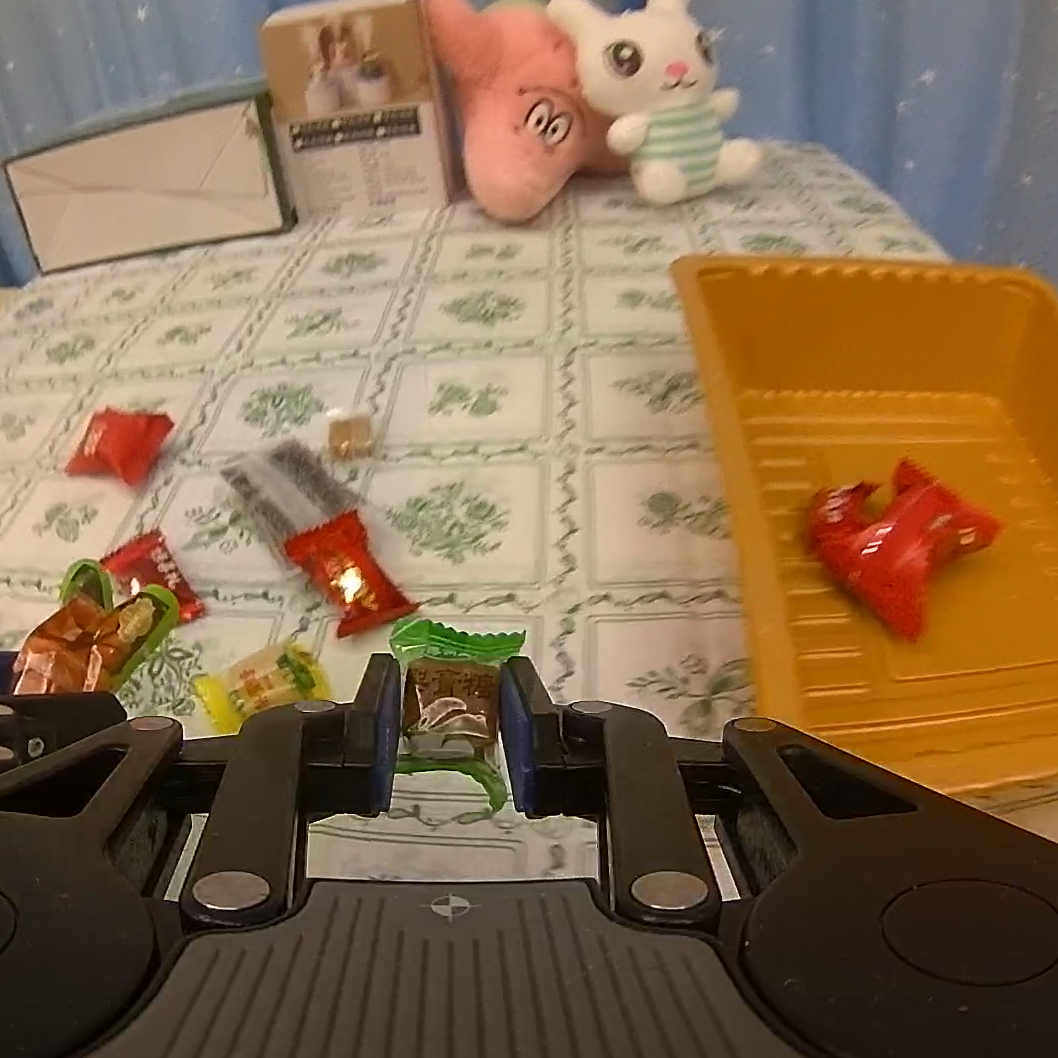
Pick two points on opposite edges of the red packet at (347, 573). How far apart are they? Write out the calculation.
Physical span: about 4.5 cm
Edges: (317, 526), (380, 624)
Span in pixels = sqrt((380 - 317)^2 + (624 - 526)^2) = 117 px
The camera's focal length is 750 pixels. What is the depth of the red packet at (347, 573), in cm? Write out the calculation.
Distance = focal length * physical span / span in pixels = 750 * 4.5 / 117 = 28.8 cm
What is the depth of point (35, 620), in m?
0.302
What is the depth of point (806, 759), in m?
0.078
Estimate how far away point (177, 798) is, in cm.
8.1
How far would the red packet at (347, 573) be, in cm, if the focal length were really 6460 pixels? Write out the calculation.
Distance = focal length * physical span / span in pixels = 6460 * 4.5 / 117 = 248.5 cm
